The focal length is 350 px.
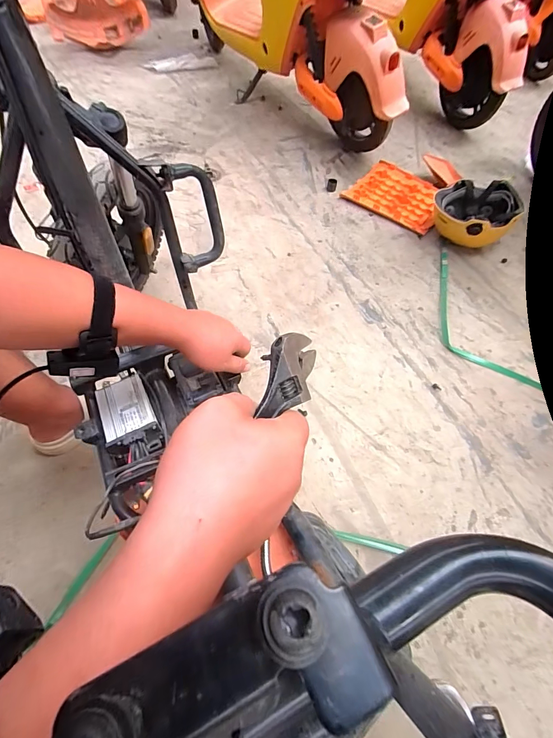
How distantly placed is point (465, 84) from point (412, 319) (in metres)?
1.21

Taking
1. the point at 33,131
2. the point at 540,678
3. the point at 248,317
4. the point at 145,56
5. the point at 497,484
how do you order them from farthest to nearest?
the point at 145,56, the point at 248,317, the point at 497,484, the point at 540,678, the point at 33,131

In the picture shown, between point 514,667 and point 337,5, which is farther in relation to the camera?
point 337,5

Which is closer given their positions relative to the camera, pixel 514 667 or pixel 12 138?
pixel 12 138

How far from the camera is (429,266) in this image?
43.33 inches

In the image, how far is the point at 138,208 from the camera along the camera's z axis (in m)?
0.60

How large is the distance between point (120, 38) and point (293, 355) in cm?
237.7

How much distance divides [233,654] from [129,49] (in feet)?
8.50

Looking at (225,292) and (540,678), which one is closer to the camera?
(540,678)

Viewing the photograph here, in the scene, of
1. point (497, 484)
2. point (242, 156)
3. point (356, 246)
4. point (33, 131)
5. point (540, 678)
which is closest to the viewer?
point (33, 131)

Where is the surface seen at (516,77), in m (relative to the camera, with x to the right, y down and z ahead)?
(0.904, -1.096, 1.302)

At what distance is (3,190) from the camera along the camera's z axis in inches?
16.02

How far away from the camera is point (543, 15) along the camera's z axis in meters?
1.79

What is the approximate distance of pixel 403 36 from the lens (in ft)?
5.37

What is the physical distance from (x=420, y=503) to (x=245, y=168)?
1267 mm

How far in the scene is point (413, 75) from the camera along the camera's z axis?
1.70m

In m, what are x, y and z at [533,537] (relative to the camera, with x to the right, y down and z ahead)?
(0.519, 0.341, 0.699)

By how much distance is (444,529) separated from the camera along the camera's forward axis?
691 mm

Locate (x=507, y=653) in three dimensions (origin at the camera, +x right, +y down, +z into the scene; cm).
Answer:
(40.2, 49.6, 60.3)

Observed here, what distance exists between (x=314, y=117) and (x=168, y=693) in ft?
6.30

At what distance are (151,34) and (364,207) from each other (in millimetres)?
1629

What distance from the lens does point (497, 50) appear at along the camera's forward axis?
4.175ft

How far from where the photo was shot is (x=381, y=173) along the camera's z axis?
1305 millimetres
